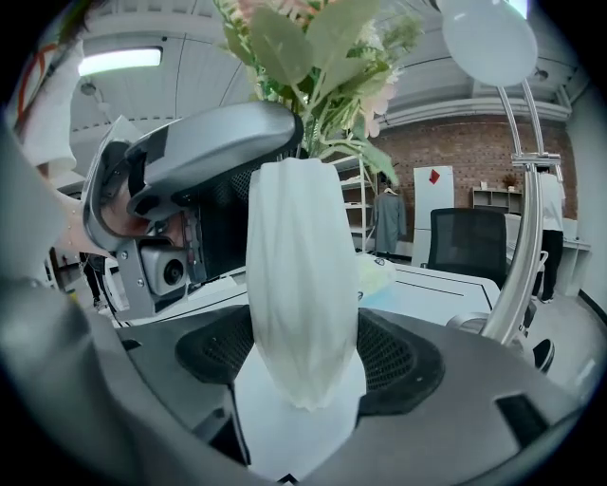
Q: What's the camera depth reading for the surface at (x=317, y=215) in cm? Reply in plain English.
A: Depth: 7.4 centimeters.
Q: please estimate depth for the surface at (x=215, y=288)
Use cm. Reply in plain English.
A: About 98.1 centimeters from the camera.
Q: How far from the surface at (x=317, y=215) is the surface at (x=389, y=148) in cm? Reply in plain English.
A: Roughly 307.6 centimeters in a straight line.
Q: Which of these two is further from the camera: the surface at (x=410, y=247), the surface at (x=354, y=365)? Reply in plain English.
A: The surface at (x=410, y=247), by depth.
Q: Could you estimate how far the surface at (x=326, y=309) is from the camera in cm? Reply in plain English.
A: Depth: 7.4 centimeters.
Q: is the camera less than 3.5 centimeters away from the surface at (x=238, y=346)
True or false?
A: false
